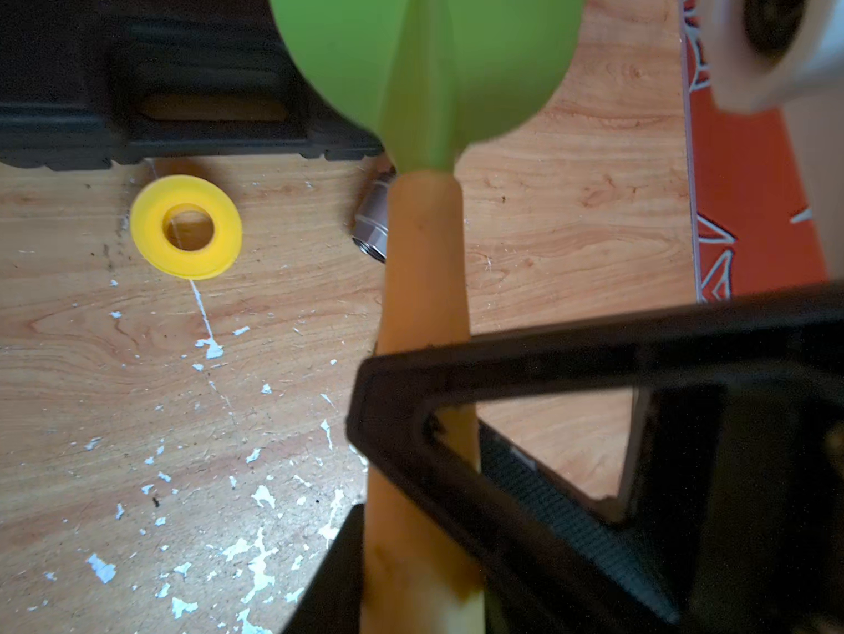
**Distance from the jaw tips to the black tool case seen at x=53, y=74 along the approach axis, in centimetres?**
13.3 centimetres

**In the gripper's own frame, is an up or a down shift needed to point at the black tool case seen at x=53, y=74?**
up

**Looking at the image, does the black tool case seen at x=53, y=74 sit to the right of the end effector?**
no

